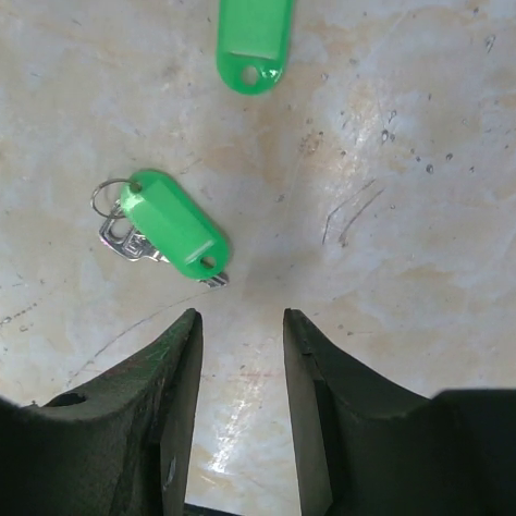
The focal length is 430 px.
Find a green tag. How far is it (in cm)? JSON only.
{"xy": [155, 205], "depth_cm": 15.6}
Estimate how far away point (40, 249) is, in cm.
17.1
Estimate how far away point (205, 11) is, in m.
0.132
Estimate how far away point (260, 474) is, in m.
0.229
